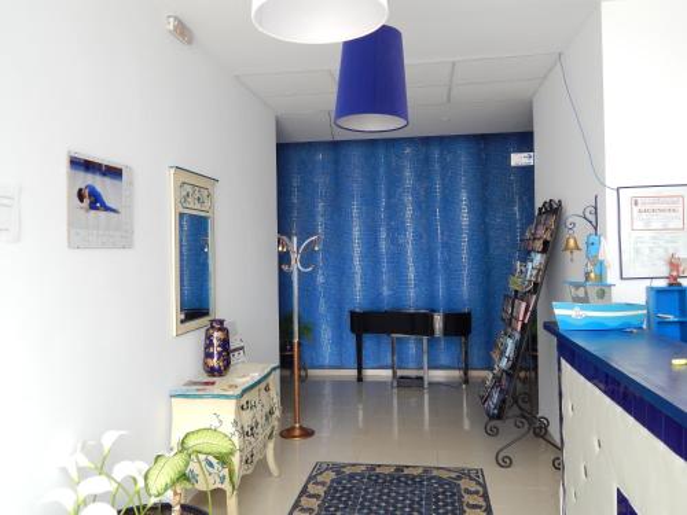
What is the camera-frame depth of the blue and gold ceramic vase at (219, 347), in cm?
359.0
